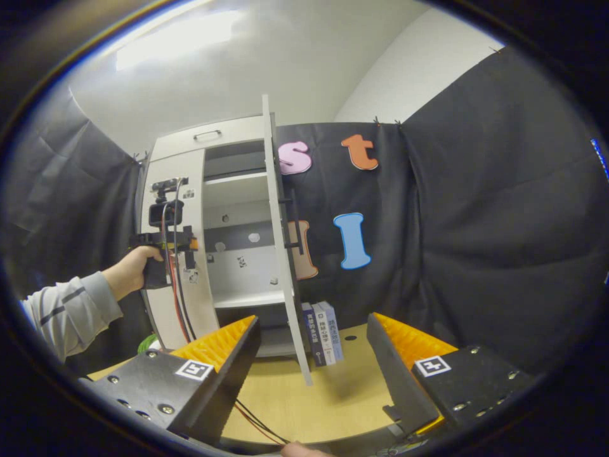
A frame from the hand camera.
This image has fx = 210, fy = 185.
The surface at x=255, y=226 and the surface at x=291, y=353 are 599 millimetres apart.
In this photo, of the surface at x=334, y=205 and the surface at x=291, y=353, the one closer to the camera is the surface at x=291, y=353.
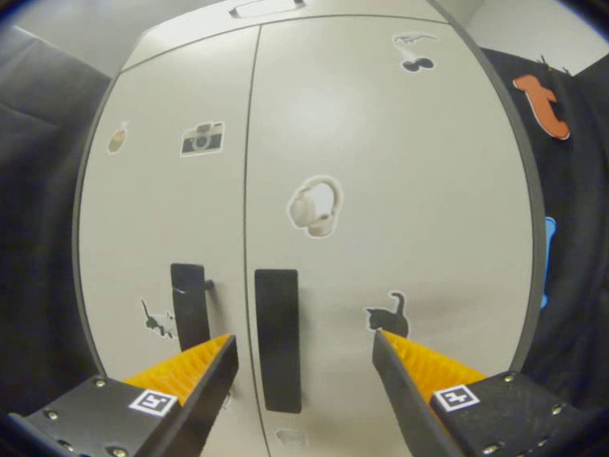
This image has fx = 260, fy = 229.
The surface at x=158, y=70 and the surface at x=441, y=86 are 387 millimetres apart.
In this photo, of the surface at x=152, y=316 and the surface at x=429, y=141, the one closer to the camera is the surface at x=429, y=141.
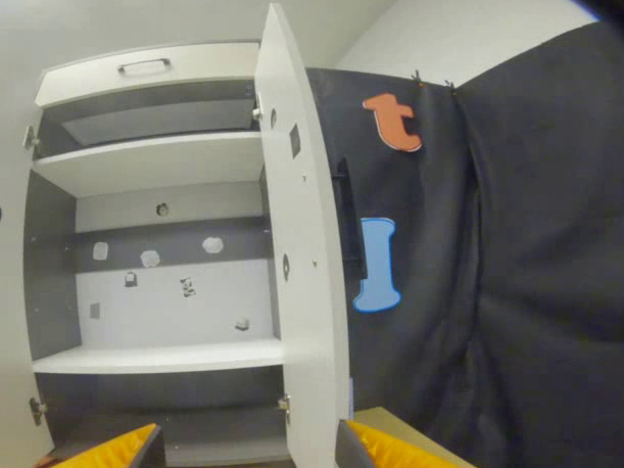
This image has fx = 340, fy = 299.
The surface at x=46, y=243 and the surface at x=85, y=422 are 491 millimetres apart.
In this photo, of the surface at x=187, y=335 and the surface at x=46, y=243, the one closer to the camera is the surface at x=46, y=243.
